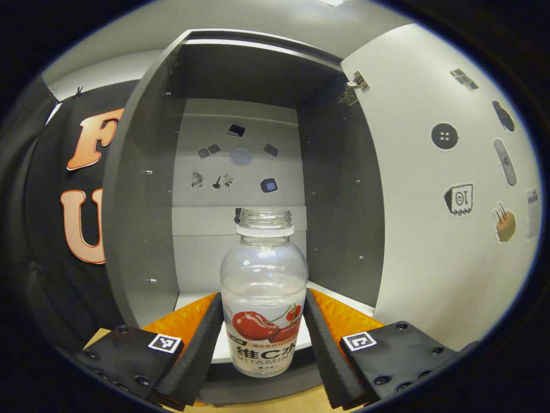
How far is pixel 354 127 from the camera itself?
326mm

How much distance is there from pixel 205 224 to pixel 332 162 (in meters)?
0.341

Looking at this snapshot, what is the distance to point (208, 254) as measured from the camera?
40.7 centimetres

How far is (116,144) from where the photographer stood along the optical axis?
0.113 metres

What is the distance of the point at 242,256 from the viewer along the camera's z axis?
4.34 inches

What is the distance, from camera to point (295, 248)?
0.120 metres

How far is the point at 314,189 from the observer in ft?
1.574

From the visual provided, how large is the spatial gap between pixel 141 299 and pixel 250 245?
0.512ft

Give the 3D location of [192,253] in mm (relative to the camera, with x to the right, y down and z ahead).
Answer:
(-192, 126, 392)

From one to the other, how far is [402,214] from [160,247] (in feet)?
1.286

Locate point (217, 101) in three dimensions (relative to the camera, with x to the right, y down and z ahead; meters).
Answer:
(-0.166, -0.363, 0.462)

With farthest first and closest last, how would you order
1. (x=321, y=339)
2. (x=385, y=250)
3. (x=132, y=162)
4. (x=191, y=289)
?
(x=191, y=289)
(x=385, y=250)
(x=132, y=162)
(x=321, y=339)

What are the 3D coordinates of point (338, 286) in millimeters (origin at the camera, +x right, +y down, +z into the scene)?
(147, 202, 368)

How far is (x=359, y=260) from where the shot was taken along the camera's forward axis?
32.3cm

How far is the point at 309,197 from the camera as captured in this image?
501 millimetres

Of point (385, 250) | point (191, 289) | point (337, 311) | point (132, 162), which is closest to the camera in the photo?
point (337, 311)

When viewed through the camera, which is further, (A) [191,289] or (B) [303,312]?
(A) [191,289]

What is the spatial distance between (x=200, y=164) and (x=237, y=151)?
0.355 ft

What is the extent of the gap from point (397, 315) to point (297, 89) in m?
0.618

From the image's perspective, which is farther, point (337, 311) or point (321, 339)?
point (337, 311)

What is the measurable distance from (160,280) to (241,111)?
53.3 centimetres

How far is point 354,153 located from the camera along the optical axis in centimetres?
33.7

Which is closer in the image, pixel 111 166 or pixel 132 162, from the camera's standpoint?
pixel 111 166
